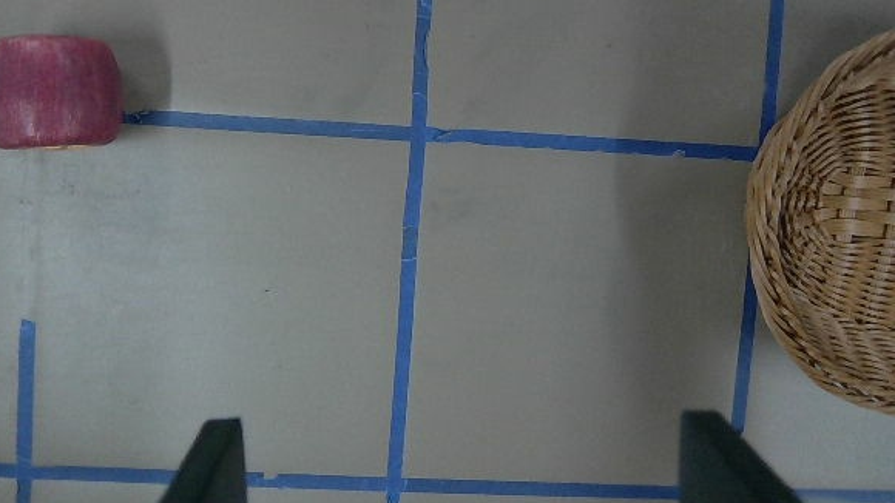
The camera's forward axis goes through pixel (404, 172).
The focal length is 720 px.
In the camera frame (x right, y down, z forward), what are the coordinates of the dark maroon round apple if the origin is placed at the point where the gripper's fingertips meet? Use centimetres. -20.8, -10.1, 24.0
